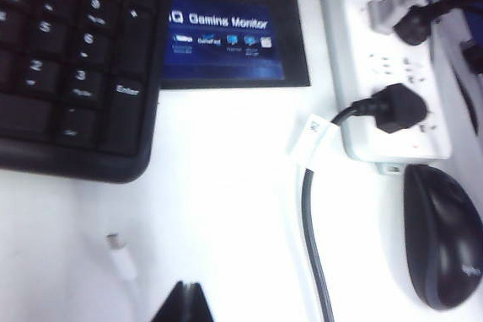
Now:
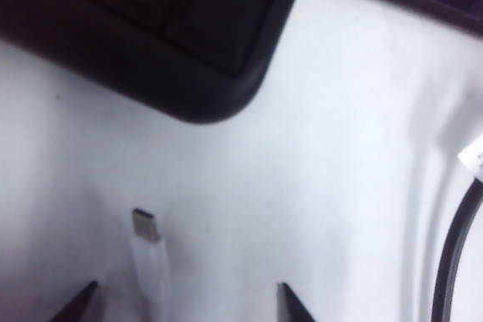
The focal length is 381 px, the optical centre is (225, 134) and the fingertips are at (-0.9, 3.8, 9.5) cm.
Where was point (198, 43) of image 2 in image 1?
[114, 148]
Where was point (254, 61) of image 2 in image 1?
[142, 147]
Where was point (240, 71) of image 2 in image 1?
[137, 153]
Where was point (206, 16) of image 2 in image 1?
[114, 136]
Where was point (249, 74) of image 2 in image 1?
[142, 153]
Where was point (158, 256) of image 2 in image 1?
[124, 255]
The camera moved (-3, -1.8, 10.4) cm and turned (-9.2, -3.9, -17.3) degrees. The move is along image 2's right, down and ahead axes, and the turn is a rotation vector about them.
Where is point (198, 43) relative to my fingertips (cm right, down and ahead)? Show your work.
In image 1: (114, 148)
Lens distortion: small
Without the rotation = (114, 148) rotated by (9.2, 3.9, 17.3) degrees = (150, 58)
Parallax in x = 150 - 198 = -48 px
Pixels from centre = 150 - 225 = -75 px
Depth = (focal length * move right - pixels from centre * move ahead) / parallax = (381 * (-3) - (-75) * 10.4) / (-48) = (-1143 - (-780)) / (-48) = -363 / (-48) = 7.6 cm
Right of the camera = (x - centre x) * depth / focal length = (198 - 225) * 7.6 / 381 = -0.5 cm
Down from the camera = (y - centre y) * depth / focal length = (43 - 134) * 7.6 / 381 = -1.8 cm
From the fingertips = (right, down, depth) - fingertips = (-0.5, -1.8, 7.6) - (-0.9, 3.8, 9.5) = (0.4, -5.6, -1.9) cm
Is that point where the fingertips would close? no
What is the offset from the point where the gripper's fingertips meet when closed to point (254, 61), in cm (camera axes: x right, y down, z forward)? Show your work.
In image 1: (142, 147)
Lens distortion: small
Without the rotation = (142, 147) rotated by (9.2, 3.9, 17.3) degrees = (177, 65)
Parallax in x = 177 - 254 = -77 px
Pixels from centre = 177 - 225 = -48 px
Depth = (focal length * move right - pixels from centre * move ahead) / parallax = (381 * (-3) - (-48) * 10.4) / (-77) = (-1143 - (-499.2)) / (-77) = -643.8 / (-77) = 8.4 cm
Right of the camera = (x - centre x) * depth / focal length = (254 - 225) * 8.4 / 381 = 0.6 cm
Down from the camera = (y - centre y) * depth / focal length = (61 - 134) * 8.4 / 381 = -1.6 cm
From the fingertips = (right, down, depth) - fingertips = (0.6, -1.6, 8.4) - (-0.9, 3.8, 9.5) = (1.5, -5.4, -1.1) cm
Is that point where the fingertips would close? no
